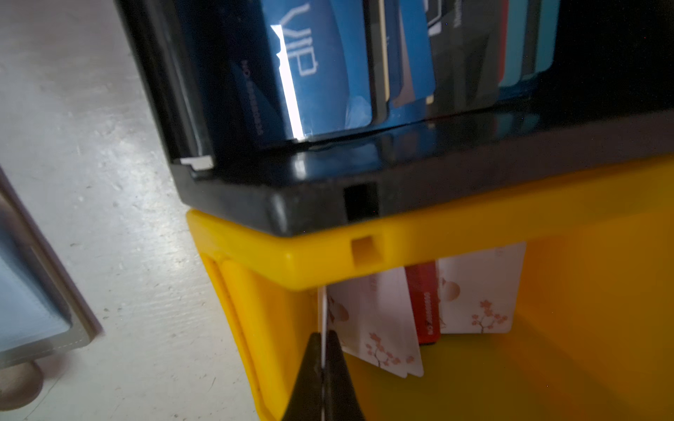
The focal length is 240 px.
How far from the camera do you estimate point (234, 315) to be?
10.3 cm

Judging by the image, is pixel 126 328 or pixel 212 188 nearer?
pixel 212 188

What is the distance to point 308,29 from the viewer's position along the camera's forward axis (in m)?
0.09

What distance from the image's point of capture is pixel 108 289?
12.7cm

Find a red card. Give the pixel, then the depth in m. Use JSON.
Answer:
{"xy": [422, 302], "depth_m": 0.127}

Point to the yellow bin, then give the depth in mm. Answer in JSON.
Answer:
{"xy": [364, 255], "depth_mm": 49}

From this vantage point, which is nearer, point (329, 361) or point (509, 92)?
point (329, 361)

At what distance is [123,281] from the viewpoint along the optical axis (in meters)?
0.13

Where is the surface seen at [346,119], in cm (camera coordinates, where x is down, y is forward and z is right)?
(-3.4, 9.5, 0.9)

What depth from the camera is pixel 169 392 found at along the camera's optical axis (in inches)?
6.01

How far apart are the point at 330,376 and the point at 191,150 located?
0.08 meters

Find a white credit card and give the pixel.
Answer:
(321,314)

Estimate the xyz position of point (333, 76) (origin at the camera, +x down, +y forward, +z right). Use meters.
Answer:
(-0.048, 0.090, 0.003)

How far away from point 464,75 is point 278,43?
0.240ft

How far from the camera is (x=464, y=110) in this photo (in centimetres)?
9.6

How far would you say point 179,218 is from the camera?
0.12m

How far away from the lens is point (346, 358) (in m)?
0.13

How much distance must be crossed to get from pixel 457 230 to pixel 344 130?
0.06 metres

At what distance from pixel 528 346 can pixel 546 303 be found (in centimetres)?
2.5

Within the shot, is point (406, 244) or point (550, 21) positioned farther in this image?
point (550, 21)
